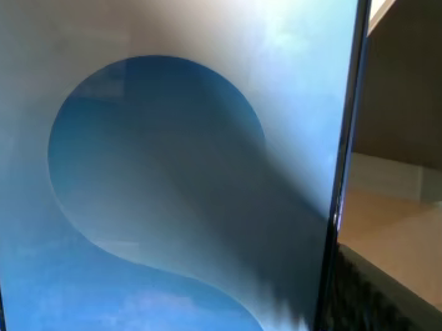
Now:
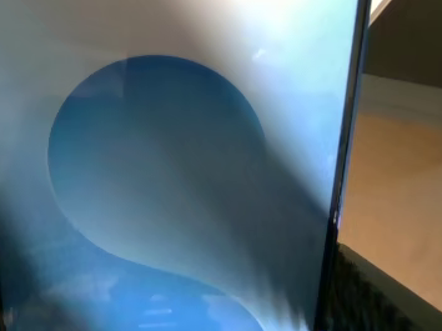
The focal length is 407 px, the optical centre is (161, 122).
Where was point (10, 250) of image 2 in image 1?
moved
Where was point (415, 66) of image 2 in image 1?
[357, 137]
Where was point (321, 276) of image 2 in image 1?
on the gripper
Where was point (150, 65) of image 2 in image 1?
moved
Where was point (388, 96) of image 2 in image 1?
hidden
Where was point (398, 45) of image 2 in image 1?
hidden
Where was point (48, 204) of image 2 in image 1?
moved
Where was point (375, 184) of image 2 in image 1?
hidden
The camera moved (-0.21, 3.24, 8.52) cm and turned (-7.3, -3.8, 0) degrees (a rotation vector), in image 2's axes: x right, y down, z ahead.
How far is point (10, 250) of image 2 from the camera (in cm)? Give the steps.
In image 1: it moved, so can't triangulate
Depth ≈ 8.8 cm
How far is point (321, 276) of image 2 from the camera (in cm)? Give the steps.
In image 1: it moves with the camera, so can't triangulate
Depth ≈ 8.8 cm
